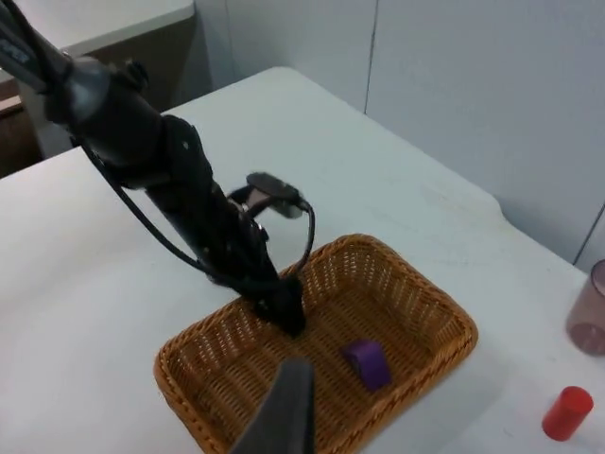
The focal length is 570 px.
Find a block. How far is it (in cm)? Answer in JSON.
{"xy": [366, 362], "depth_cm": 60.1}
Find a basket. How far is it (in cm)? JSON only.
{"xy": [454, 321], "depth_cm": 61.1}
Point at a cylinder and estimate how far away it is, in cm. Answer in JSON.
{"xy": [567, 413], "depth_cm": 55.0}
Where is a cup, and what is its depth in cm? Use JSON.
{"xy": [587, 306], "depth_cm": 62.4}
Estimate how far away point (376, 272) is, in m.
0.68
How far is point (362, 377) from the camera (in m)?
0.61
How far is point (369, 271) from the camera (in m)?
0.69
